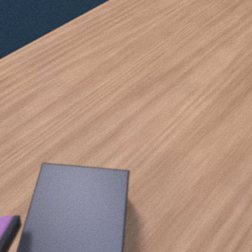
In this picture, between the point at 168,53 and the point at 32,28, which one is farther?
the point at 32,28

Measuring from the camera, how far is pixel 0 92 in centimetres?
20.1

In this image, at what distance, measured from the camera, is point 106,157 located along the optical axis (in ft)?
0.557

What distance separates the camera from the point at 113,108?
0.636ft

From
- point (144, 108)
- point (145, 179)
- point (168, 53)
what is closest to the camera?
point (145, 179)

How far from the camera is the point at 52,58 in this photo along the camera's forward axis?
0.226 m

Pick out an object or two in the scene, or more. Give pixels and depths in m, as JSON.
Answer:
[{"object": "cube", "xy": [76, 215], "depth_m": 0.105}]

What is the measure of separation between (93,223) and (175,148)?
91 mm

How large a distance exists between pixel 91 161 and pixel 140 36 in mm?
144

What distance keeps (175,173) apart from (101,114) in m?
0.072

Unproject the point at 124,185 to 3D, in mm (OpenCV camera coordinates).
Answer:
(-1, 28, 113)

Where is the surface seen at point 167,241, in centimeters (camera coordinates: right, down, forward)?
(2.4, 6.7, 14.1)

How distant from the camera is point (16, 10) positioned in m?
0.547

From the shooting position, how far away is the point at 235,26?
255 mm

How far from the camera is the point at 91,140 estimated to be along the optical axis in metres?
0.177

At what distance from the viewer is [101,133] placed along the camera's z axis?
181 millimetres

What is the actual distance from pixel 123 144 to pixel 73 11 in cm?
61.1

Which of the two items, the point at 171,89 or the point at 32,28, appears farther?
the point at 32,28
